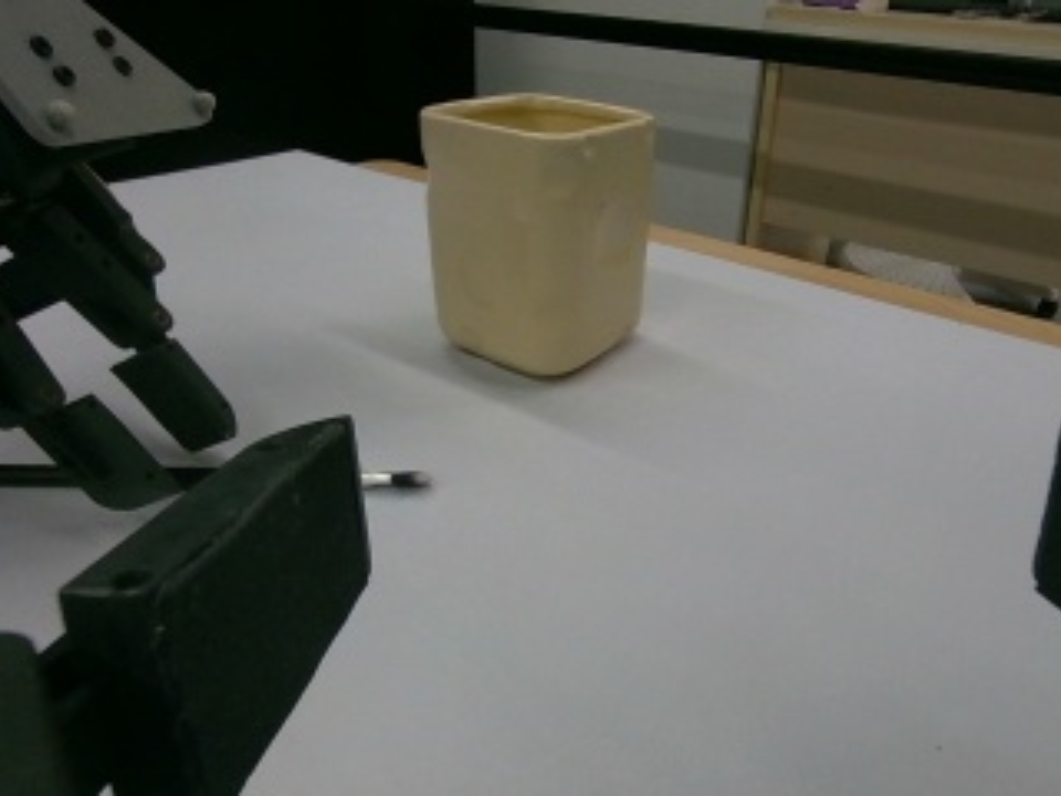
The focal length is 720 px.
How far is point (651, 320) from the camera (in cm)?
39.7
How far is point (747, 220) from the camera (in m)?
1.58
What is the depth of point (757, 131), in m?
1.49
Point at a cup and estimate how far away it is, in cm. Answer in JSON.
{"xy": [542, 157], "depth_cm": 27.3}
